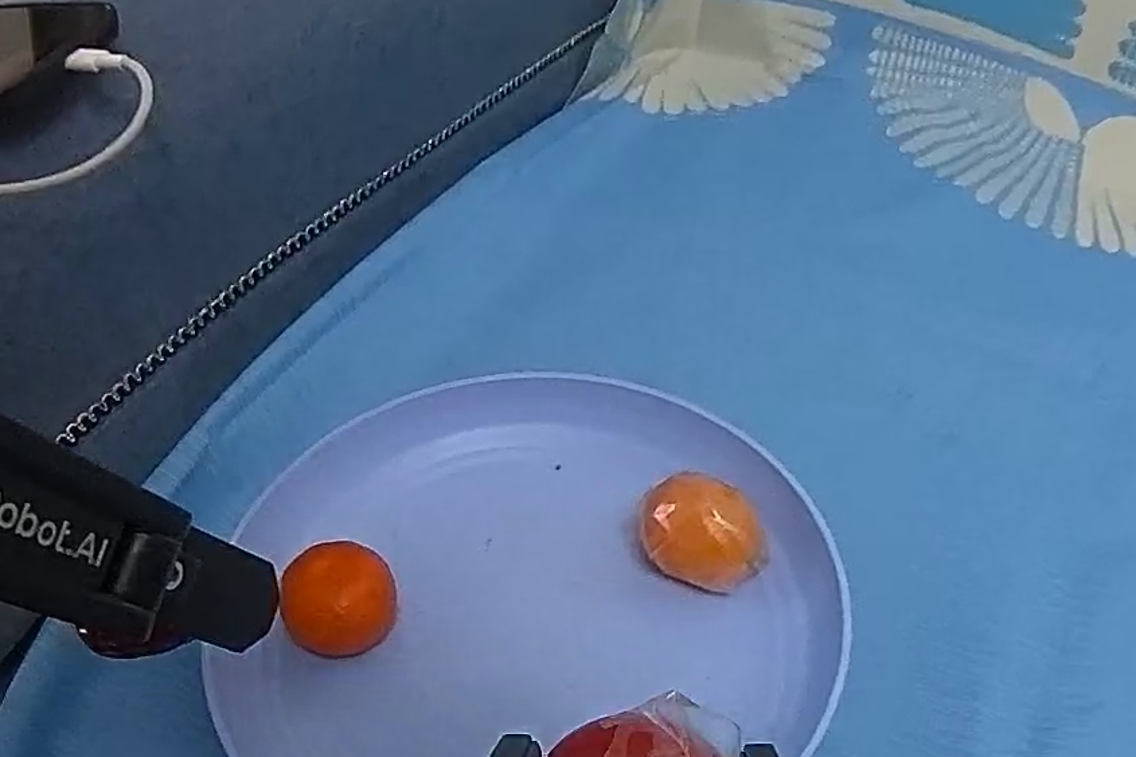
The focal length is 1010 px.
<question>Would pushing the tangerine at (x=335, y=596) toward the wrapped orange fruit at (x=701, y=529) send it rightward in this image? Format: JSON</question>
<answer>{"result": "yes"}</answer>
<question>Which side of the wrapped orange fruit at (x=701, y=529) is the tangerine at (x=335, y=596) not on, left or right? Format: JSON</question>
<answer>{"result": "right"}</answer>
